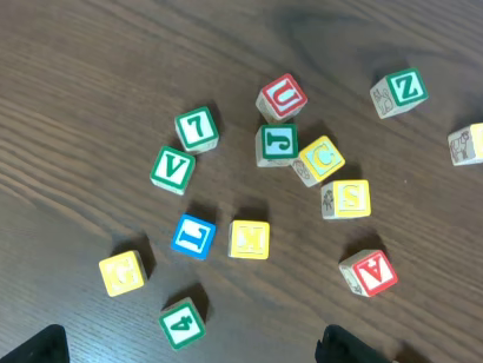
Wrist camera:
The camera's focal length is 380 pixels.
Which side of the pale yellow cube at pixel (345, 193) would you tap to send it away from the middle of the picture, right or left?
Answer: left
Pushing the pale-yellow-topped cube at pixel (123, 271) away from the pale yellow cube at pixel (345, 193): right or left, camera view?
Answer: left
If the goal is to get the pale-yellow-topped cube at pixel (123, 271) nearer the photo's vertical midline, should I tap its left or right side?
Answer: left
